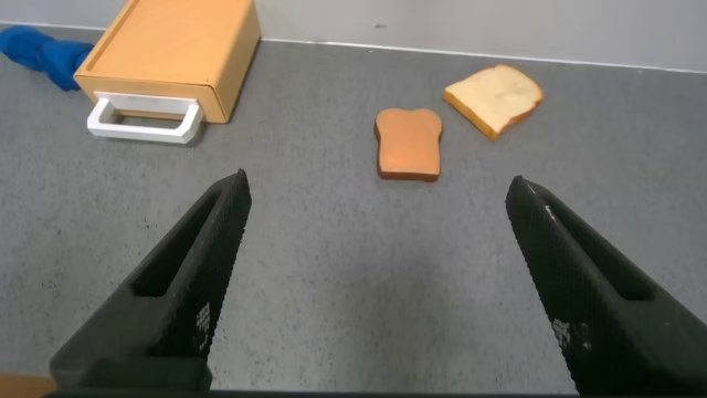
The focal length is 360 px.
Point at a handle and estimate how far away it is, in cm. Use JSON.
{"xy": [104, 127], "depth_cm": 48.1}
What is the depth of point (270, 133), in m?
0.531
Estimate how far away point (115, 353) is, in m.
0.064
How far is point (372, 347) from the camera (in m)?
0.381
